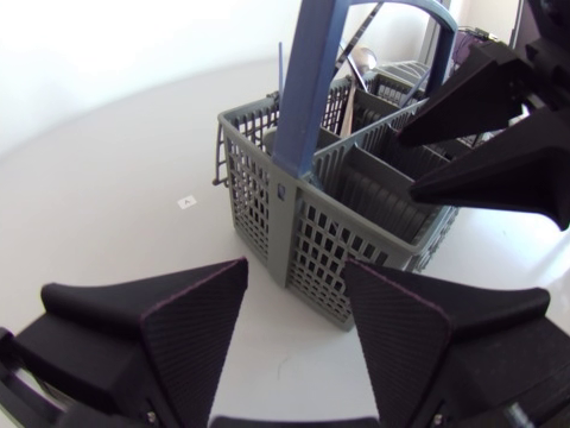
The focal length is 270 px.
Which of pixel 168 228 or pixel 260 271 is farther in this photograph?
pixel 168 228

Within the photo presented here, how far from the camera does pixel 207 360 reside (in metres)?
0.068

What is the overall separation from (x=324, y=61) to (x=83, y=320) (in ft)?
0.365

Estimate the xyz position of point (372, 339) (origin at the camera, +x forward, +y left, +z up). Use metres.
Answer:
(0.078, -0.028, -0.042)

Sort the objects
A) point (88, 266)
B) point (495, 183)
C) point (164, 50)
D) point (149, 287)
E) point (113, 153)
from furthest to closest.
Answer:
1. point (164, 50)
2. point (113, 153)
3. point (88, 266)
4. point (495, 183)
5. point (149, 287)

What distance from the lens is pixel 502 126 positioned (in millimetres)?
122

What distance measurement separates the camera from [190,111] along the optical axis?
1.368ft

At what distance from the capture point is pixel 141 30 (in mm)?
397

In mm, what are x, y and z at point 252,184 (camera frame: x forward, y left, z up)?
(171, 21, 19)

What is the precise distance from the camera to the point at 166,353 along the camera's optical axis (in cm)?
4.7

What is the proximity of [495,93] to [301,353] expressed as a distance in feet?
0.712

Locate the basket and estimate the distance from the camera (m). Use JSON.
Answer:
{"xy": [324, 220], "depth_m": 0.139}

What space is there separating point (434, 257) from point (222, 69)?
60.8 centimetres

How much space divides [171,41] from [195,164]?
1.198 feet

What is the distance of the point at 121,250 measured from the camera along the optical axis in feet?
0.738

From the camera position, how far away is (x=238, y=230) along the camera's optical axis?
242 mm

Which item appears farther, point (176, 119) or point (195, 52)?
point (195, 52)

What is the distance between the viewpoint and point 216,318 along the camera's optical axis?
78 millimetres
